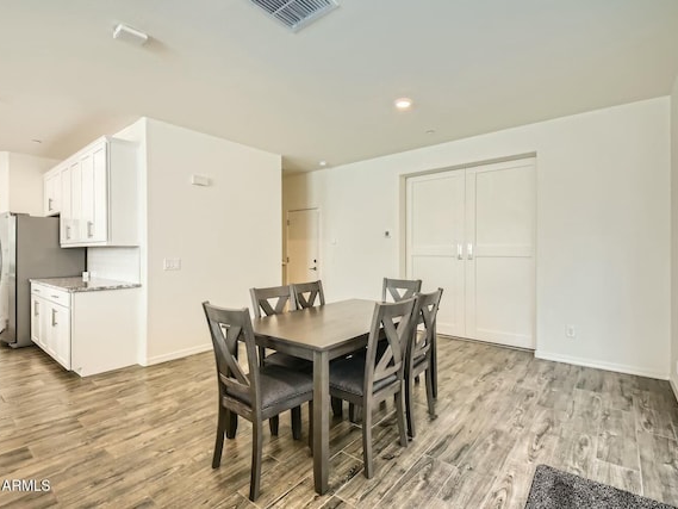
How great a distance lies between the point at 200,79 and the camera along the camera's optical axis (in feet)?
9.21

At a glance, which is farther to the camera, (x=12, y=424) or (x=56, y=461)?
(x=12, y=424)

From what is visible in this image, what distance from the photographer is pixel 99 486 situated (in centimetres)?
183

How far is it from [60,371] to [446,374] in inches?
152

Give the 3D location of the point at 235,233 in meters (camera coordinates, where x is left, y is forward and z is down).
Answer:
(1.33, 4.51, -0.28)

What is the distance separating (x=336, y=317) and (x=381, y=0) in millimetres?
1955

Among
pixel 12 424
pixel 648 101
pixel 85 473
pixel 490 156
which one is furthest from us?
pixel 490 156

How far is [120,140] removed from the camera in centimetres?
364

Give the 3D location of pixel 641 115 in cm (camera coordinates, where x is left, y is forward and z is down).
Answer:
(-283, 321, -130)

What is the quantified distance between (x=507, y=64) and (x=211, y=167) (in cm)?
328

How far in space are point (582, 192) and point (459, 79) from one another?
1863 millimetres

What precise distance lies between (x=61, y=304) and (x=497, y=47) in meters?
4.49

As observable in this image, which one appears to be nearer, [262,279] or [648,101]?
[648,101]

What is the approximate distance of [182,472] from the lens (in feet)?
6.36

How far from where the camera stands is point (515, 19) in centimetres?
207

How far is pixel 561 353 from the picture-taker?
3.68 meters

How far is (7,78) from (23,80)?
0.31 feet

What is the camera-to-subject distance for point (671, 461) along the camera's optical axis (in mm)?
1958

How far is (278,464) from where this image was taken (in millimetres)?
2004

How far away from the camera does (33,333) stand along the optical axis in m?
4.37

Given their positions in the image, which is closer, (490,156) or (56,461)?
(56,461)

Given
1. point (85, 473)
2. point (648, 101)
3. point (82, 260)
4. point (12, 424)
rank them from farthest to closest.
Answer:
point (82, 260) > point (648, 101) > point (12, 424) > point (85, 473)

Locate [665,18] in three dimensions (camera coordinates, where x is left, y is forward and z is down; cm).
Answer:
(-198, 208, -143)
